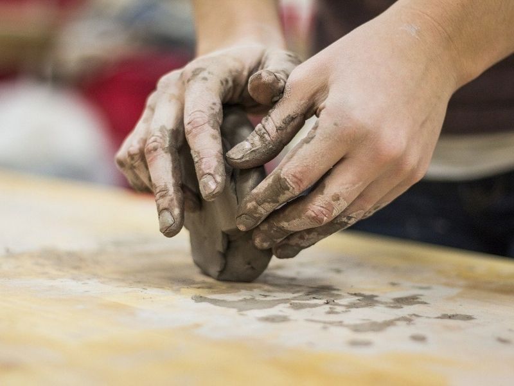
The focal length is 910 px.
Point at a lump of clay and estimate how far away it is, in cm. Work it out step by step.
Pixel: (221, 214)
Endpoints: (225, 109), (225, 280)
Span in pixels = 280 - 109 = 171 px
Real span: about 10.5 cm
Distance = focal length * real span / span in pixels = 910 * 10.5 / 171 = 55.9 cm
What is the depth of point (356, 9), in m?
0.711
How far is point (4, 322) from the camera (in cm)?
45.6
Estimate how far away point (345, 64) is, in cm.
50.0
